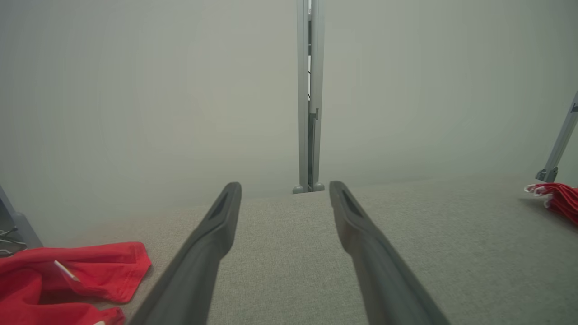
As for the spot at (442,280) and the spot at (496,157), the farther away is the spot at (496,157).
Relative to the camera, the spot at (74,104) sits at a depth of 58.5 centimeters.
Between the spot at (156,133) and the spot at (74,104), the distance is 22.2 centimeters.
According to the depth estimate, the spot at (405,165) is 81.3 centimeters from the camera.
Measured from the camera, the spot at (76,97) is 57.9 centimeters away.
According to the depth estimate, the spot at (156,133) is 64.8 centimeters from the camera.
